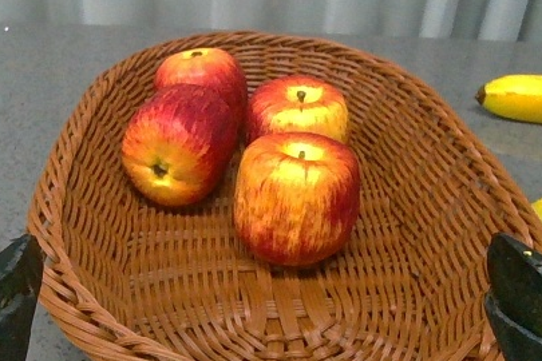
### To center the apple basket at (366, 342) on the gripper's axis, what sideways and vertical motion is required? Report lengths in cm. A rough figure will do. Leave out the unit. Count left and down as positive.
-6, 14

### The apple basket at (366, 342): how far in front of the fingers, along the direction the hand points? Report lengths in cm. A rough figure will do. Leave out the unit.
9

